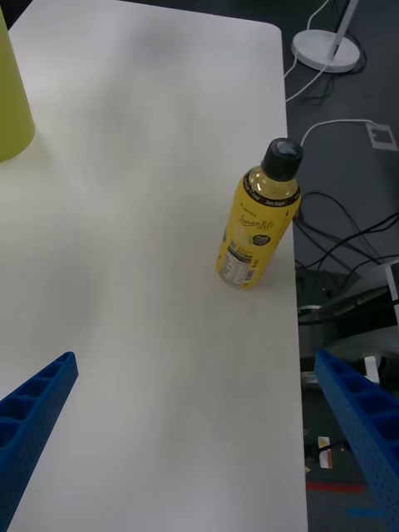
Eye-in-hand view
In the real world, how wide is the plastic bottle?

approximately 2.4 inches

